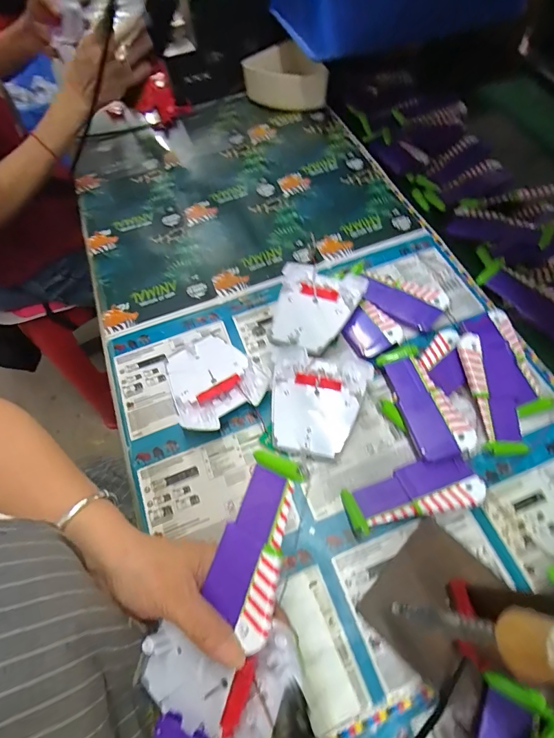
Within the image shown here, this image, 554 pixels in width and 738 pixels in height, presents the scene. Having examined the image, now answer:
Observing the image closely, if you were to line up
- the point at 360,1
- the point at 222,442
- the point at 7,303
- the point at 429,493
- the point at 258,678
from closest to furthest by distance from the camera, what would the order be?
the point at 258,678
the point at 429,493
the point at 222,442
the point at 360,1
the point at 7,303

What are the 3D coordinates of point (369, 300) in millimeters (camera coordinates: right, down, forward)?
(106, -78, 438)

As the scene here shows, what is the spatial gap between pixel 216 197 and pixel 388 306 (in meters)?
0.31

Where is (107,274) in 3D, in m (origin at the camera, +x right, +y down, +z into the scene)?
(-0.224, -0.125, 0.508)

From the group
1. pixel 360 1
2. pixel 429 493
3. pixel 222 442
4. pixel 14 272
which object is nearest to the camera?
pixel 429 493

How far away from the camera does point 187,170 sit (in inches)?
23.50

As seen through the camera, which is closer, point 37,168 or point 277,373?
point 277,373

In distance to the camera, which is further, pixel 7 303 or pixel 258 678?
pixel 7 303

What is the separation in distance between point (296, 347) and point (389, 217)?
252mm

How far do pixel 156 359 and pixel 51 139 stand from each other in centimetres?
42.8

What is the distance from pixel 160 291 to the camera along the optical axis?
0.49 metres

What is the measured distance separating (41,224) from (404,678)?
2.795 ft

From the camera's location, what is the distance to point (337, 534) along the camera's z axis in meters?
0.35

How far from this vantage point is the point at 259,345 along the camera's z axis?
0.45 metres

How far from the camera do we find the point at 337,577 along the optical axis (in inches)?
12.98

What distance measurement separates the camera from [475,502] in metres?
0.34

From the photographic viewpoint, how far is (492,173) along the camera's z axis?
21.09 inches

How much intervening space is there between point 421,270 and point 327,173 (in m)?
0.22

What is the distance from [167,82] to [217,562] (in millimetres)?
768

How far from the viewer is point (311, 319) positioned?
0.44m

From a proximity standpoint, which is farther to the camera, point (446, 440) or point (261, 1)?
point (261, 1)

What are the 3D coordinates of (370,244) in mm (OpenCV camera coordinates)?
(124, -166, 509)

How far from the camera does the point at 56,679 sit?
0.19 m
